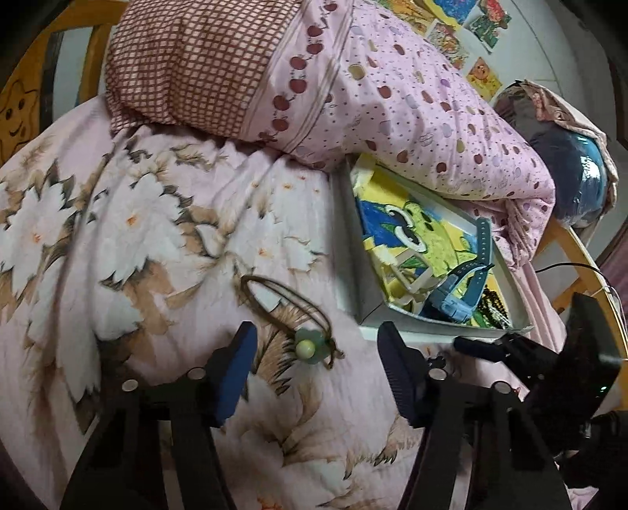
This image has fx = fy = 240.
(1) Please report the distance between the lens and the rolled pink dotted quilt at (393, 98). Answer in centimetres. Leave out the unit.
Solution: 21.4
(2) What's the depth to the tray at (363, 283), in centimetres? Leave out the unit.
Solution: 19.3
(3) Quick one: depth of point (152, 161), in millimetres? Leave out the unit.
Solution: 192
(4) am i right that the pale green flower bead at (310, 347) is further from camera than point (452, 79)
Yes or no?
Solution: No
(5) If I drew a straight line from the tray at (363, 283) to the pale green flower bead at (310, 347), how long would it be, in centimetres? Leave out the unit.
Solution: 7.7
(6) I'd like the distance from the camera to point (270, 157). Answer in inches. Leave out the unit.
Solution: 10.8
